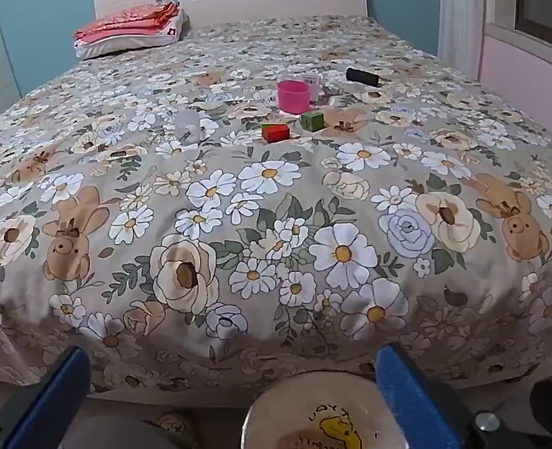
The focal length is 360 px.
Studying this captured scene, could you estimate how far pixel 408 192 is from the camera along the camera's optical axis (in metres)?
0.427

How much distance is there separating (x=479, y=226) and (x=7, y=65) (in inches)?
118.74

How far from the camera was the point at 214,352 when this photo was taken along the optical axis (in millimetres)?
393

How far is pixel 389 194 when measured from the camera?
16.78 inches

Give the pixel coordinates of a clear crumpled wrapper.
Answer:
[189, 127]

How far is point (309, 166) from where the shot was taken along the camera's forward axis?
0.481m

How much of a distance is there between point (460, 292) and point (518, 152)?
35.6 cm

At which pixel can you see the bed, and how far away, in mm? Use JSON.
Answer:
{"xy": [180, 243], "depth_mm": 397}

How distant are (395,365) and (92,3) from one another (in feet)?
8.675

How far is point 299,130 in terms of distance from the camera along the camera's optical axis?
61.1 cm

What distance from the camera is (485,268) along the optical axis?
0.366m

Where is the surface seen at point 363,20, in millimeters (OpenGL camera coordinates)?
(558, 1232, -1857)

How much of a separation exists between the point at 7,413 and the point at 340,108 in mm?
709

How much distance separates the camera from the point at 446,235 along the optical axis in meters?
0.380

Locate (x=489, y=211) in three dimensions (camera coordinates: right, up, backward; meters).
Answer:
(0.278, 0.022, -0.403)

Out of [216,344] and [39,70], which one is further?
[39,70]

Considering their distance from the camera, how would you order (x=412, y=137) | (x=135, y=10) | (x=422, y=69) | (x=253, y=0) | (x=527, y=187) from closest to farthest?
(x=527, y=187), (x=412, y=137), (x=422, y=69), (x=135, y=10), (x=253, y=0)

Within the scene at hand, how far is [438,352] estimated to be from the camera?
411mm

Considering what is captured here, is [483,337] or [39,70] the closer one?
[483,337]
